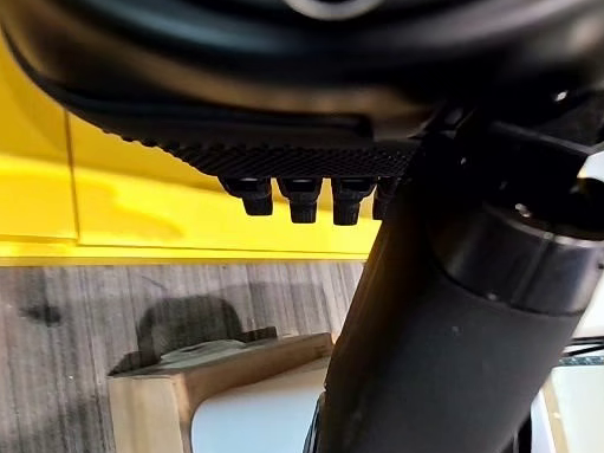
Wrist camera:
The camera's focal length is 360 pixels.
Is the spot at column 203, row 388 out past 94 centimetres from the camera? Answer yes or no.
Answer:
No.
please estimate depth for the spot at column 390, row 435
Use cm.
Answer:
6.4
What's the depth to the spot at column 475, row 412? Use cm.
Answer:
5.8
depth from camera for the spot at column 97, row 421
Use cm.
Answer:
50.4
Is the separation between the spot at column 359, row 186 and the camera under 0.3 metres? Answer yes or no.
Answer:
Yes.
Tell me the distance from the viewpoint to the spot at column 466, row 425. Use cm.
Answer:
6.0
